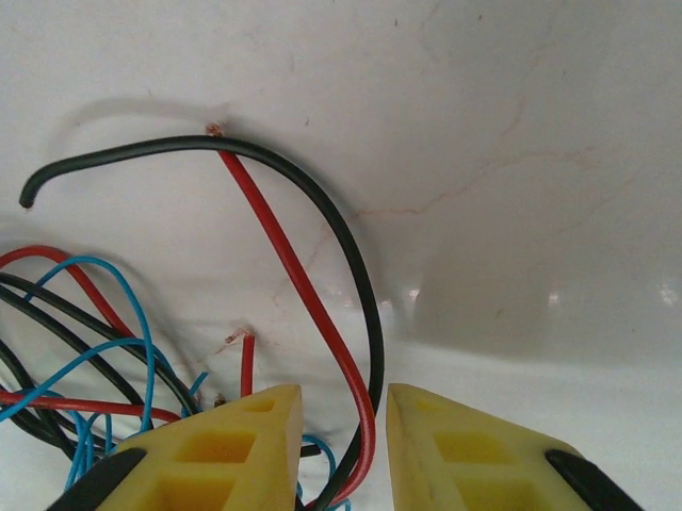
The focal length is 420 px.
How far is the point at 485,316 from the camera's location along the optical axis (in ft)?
0.31

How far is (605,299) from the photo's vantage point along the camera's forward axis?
3.29 inches

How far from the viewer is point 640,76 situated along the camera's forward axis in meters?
0.07

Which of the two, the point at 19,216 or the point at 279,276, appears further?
the point at 19,216

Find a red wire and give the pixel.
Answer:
(282,256)

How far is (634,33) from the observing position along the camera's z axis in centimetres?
6.3

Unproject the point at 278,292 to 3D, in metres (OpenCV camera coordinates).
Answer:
(-0.016, 0.010, 0.111)

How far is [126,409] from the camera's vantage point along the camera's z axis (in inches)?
5.27

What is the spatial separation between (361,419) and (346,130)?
0.205ft

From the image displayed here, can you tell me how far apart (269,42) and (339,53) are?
0.01 metres

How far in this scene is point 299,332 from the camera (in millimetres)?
115

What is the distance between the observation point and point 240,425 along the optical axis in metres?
0.07

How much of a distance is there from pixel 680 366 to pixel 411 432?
0.198 feet

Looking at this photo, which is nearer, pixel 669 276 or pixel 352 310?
pixel 669 276

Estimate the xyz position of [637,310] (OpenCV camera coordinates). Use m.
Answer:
(0.059, 0.011, 0.082)

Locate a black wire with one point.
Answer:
[352, 245]

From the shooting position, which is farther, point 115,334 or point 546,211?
point 115,334

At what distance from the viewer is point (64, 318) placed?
0.15 m

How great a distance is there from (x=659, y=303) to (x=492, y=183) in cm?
4.0
